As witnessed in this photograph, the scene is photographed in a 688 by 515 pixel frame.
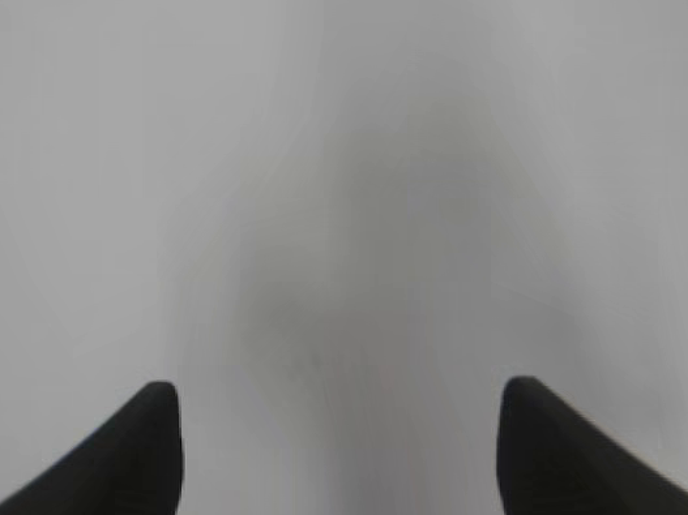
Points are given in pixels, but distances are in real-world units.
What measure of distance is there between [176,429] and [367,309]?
13.0cm

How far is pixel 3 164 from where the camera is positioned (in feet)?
1.01

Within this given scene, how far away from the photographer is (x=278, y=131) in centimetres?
26.3

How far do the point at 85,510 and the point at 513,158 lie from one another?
0.19 metres

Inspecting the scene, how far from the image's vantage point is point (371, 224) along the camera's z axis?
0.803 ft

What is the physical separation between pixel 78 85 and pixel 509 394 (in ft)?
0.87

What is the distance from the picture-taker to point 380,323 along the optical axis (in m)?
0.24

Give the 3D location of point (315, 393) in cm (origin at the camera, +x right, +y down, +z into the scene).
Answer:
(-1.1, 5.1, 24.4)

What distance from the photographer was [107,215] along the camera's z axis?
0.935 feet

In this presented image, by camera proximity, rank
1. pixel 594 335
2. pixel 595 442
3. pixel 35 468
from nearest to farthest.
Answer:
pixel 595 442
pixel 594 335
pixel 35 468

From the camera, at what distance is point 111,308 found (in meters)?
0.28

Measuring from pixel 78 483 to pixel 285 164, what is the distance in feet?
0.62

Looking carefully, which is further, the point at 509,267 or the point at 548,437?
the point at 509,267

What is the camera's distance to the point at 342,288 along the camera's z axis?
0.24 metres

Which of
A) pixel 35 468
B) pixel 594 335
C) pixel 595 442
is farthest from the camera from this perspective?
pixel 35 468

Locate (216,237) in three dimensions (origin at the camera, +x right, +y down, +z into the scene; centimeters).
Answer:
(-5.3, -0.8, 26.6)

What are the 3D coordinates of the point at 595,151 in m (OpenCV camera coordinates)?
(0.086, -0.036, 0.222)

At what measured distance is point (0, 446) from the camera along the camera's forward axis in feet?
0.94

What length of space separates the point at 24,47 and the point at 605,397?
0.997 feet

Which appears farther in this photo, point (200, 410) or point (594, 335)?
point (200, 410)

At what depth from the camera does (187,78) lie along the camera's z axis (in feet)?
0.92

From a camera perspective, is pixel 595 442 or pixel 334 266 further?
pixel 334 266

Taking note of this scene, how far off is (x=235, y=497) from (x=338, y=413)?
53 mm
